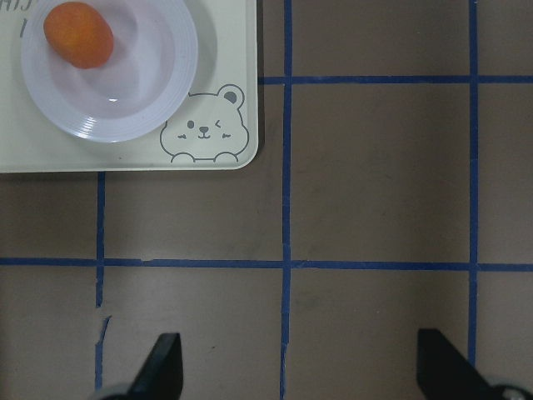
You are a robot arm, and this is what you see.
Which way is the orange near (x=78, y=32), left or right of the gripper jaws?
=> Left
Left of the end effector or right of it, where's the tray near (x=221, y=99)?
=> Left
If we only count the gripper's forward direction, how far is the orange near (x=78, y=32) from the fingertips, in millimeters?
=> 300 mm
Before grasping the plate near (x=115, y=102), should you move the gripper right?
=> No
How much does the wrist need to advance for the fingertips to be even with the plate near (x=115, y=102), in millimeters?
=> 361 mm
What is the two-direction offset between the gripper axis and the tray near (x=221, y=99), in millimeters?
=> Left by 74 mm and up by 149 mm
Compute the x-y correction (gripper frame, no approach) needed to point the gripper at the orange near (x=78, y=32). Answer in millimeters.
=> Left by 227 mm and up by 215 mm
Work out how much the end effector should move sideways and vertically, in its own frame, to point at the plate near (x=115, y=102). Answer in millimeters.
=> Left by 212 mm and up by 146 mm
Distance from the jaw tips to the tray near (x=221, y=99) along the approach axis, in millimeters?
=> 361 mm
